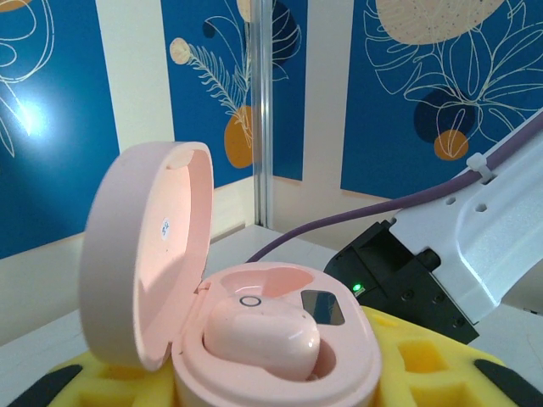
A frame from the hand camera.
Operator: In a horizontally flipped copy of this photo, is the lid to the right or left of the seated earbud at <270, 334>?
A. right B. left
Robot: A. right
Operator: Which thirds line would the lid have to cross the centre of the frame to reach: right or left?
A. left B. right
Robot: B. right
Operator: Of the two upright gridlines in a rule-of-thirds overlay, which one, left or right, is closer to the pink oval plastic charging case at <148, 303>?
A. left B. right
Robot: A. left
